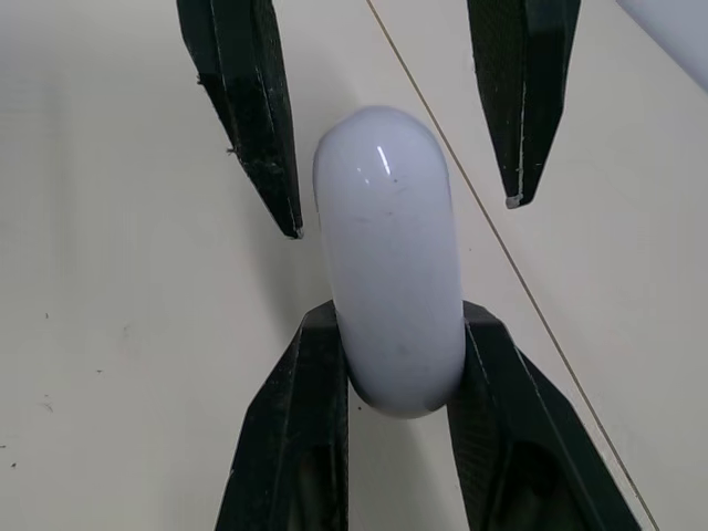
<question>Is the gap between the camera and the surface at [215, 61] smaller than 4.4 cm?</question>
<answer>No</answer>
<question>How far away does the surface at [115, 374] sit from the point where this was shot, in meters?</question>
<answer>About 0.156 m.</answer>
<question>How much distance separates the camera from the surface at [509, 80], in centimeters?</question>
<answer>Estimated at 8.4 cm.</answer>
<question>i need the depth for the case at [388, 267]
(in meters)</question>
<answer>It's about 0.065 m away.</answer>
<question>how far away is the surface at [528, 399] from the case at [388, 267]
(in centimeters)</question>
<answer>That's roughly 2.8 cm.</answer>
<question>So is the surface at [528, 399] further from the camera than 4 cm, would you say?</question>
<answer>Yes</answer>
